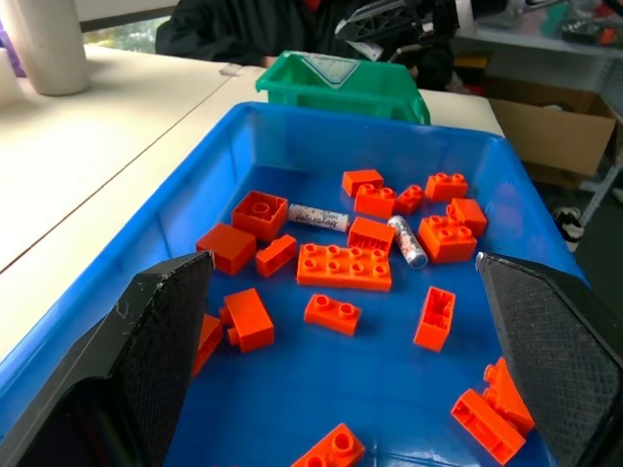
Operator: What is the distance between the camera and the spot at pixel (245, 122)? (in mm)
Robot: 334 millimeters
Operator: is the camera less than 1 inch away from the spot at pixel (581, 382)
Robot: no
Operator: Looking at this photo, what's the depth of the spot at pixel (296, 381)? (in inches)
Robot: 7.7 inches
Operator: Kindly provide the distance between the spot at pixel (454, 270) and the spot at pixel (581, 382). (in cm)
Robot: 21.5 centimeters
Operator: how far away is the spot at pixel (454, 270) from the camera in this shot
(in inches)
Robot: 10.6 inches
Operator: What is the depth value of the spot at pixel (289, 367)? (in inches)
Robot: 7.9 inches
